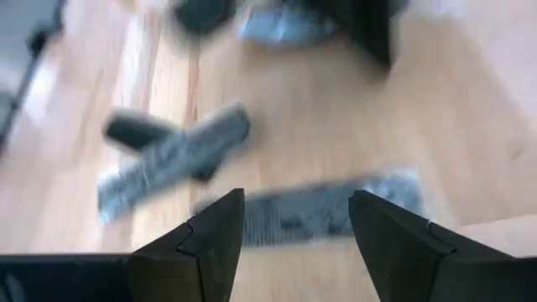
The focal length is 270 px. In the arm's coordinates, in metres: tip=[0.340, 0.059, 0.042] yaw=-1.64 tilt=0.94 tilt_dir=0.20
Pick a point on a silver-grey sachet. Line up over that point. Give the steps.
Silver-grey sachet: at (310, 210)
Where the gripper would land: (320, 228)
Gap right in the image ≈ -0.004 m
Gap up in the image ≈ 0.011 m
Image right, in the arm's axes = (cos(yaw), sin(yaw)) = (cos(-1.64), sin(-1.64)) = (-0.069, -0.998)
Image up, in the arm's axes = (-sin(yaw), cos(yaw)) = (0.998, -0.069)
Move = gap right * image right + gap up * image up = -0.004 * (-0.069, -0.998) + 0.011 * (0.998, -0.069) = (0.011, 0.003) m
Goal = tip + move = (0.340, 0.059) + (0.011, 0.003) = (0.351, 0.062) m
Length of the move = sqrt(0.011^2 + 0.003^2) = 0.011 m
Lined up already (within 0.02 m)? 0.011 < 0.02, so yes
